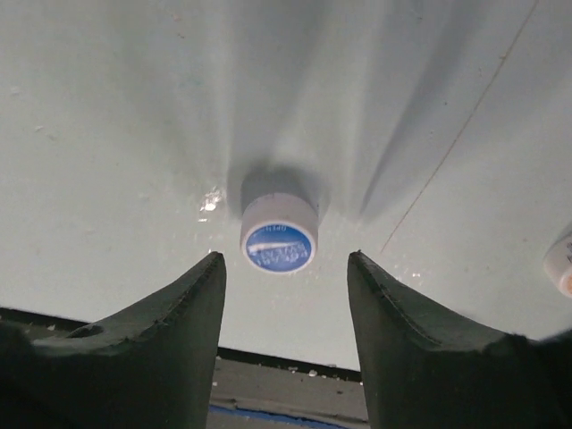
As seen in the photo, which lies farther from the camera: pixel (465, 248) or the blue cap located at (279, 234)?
Looks like pixel (465, 248).
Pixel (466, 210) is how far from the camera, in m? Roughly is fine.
Depth: 0.15 metres.
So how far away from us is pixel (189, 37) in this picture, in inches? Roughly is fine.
About 4 inches from the camera.
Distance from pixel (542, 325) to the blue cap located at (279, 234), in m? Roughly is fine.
Just about 0.15 metres.
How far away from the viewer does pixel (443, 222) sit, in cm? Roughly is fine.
Maybe 15 centimetres.
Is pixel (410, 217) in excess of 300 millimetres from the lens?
No.
